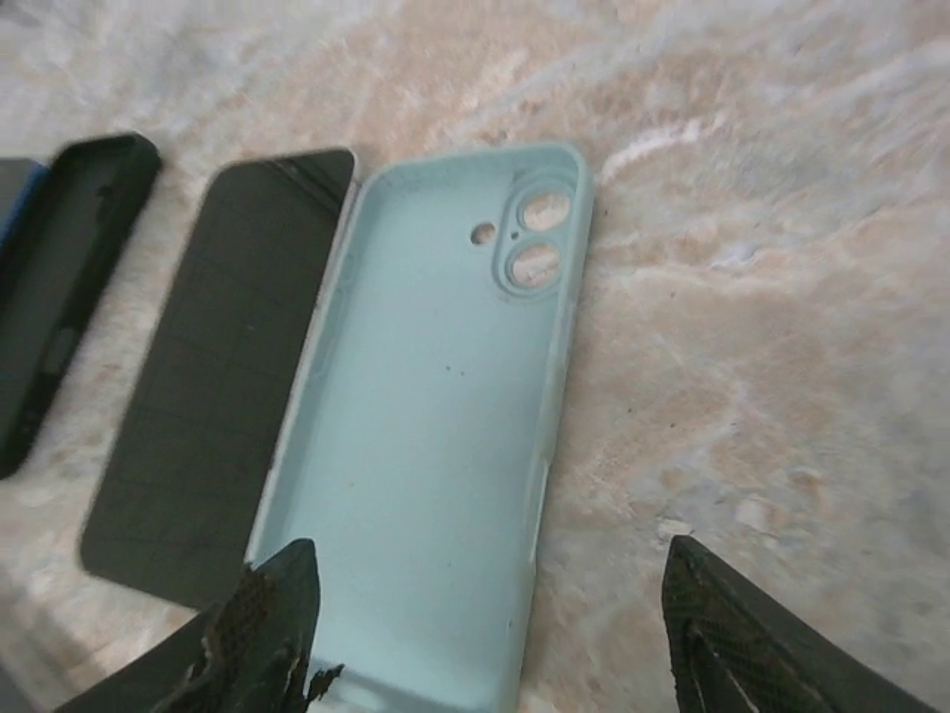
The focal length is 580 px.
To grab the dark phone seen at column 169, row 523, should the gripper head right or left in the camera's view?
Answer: left
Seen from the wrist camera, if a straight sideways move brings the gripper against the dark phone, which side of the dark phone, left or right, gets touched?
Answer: right
